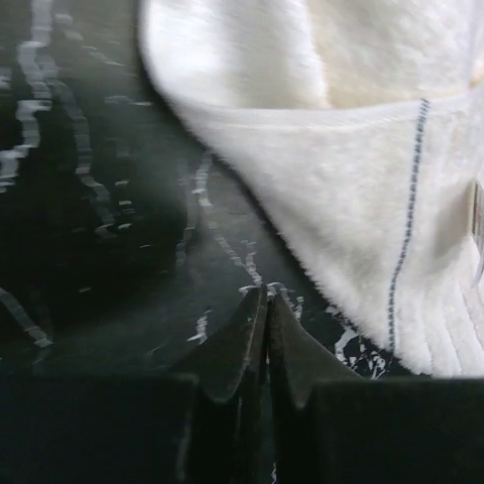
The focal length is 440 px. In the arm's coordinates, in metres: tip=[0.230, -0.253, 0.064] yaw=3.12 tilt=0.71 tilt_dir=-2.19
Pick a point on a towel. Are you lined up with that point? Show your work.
Towel: at (370, 106)
Going straight down, the gripper lands at: (222, 259)
Offset right in the image: about 0.043 m
Offset up in the image: about 0.063 m
Image right, in the arm's axes = (cos(yaw), sin(yaw)) = (cos(3.12), sin(3.12)) = (-1.000, 0.022)
Image up, in the arm's axes = (-sin(yaw), cos(yaw)) = (-0.022, -1.000)
Move = offset right * image right + offset up * image up = 0.043 * (-1.000, 0.022) + 0.063 * (-0.022, -1.000) = (-0.044, -0.062) m
Target = tip + move = (0.230, -0.253) + (-0.044, -0.062) = (0.186, -0.315) m
Length of the move = sqrt((-0.044)^2 + (-0.062)^2) = 0.076 m
Lined up (within 0.02 m)? 0.076 >= 0.02, so no
